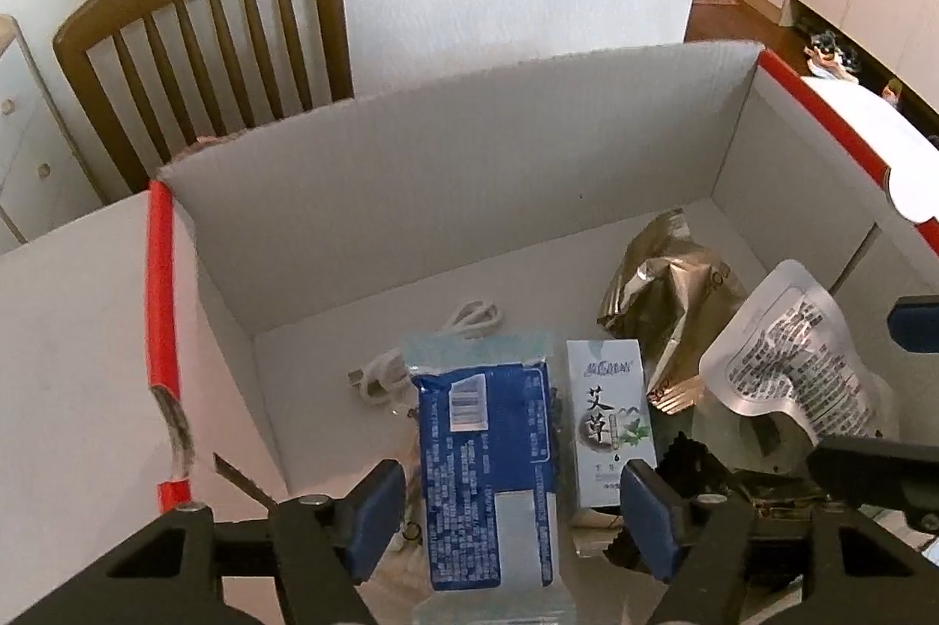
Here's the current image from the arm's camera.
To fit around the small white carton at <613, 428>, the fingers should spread 0.030 m.
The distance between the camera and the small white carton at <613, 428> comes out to 0.205 m.
